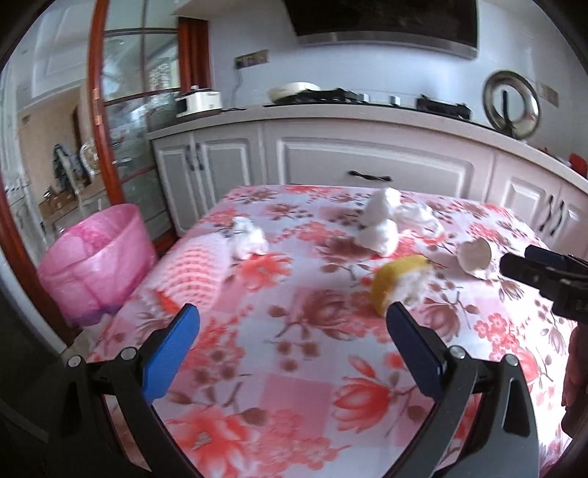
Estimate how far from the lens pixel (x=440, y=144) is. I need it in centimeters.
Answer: Around 47.8 centimeters.
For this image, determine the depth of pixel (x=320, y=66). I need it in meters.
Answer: Pixel (x=320, y=66) sits about 0.950 meters away.
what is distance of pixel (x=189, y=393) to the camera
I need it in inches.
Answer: Estimated at 6.1 inches.
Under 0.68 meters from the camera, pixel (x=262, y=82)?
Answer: No.
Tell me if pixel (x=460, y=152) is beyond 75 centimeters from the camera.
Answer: No.
